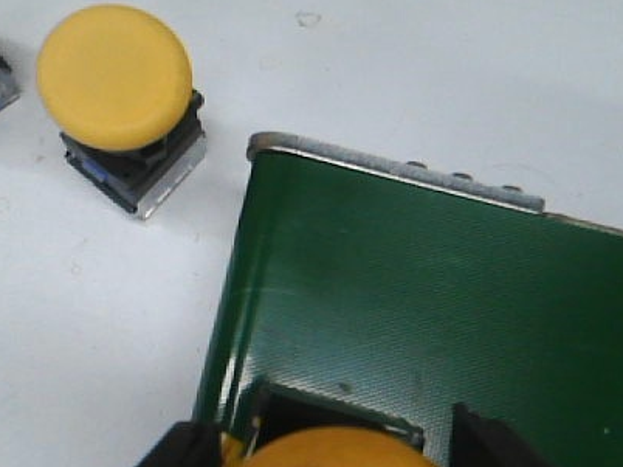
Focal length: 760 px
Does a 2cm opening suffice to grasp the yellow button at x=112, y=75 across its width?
no
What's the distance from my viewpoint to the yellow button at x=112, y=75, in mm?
I'd estimate 198mm.
